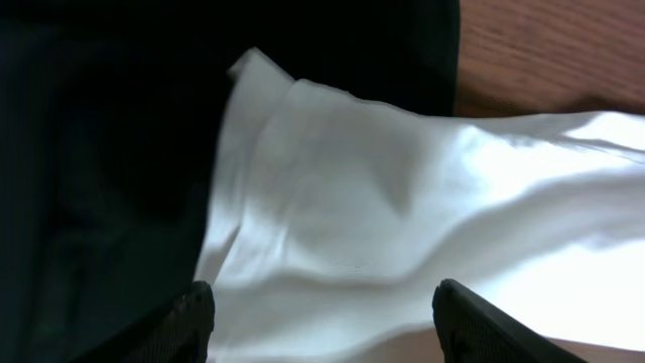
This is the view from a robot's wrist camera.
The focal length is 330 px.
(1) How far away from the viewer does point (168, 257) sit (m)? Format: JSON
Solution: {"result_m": 0.16}
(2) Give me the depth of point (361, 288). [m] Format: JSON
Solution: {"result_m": 0.18}
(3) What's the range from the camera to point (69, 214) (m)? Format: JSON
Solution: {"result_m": 0.13}
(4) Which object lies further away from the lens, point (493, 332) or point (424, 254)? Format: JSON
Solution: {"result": "point (424, 254)"}
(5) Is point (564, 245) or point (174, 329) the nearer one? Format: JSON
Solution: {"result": "point (174, 329)"}
